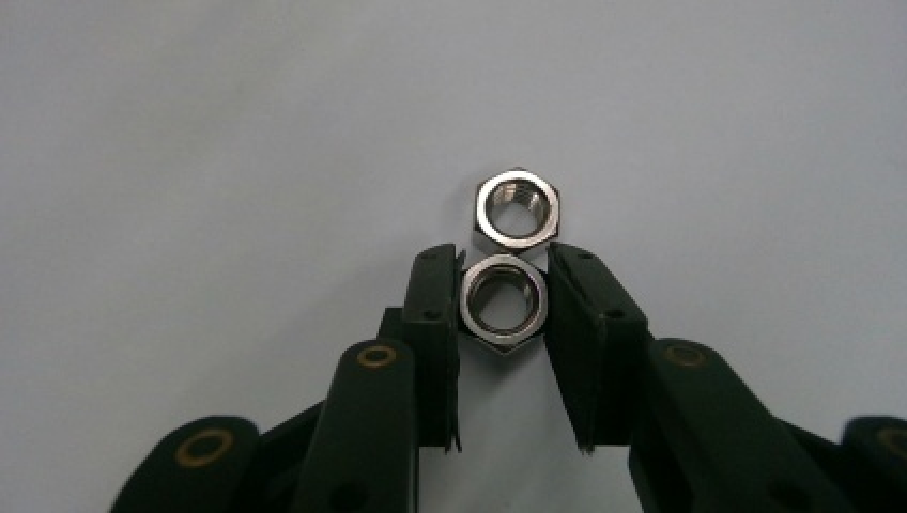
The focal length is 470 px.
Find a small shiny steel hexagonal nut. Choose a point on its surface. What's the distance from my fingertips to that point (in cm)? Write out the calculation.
Where the fingertips would meet: pixel (494, 287), depth ~ 11.4 cm
Small shiny steel hexagonal nut: pixel (518, 187), depth ~ 11.9 cm
Forward = object depth - fingertip depth = 11.9 - 11.4 = 0.5 cm
Right of the fingertips ~ 0.7 cm
Down from the fingertips ~ -2.5 cm
Straight-line distance = sqrt(forward**2 + right**2 + down**2) = sqrt(0.5**2 + 0.7**2 + (-2.5)**2) = 2.6 cm
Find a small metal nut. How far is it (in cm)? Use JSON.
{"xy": [501, 268], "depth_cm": 9.7}
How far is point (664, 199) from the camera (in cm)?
12.6
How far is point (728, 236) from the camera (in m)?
0.123
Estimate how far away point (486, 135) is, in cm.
13.1
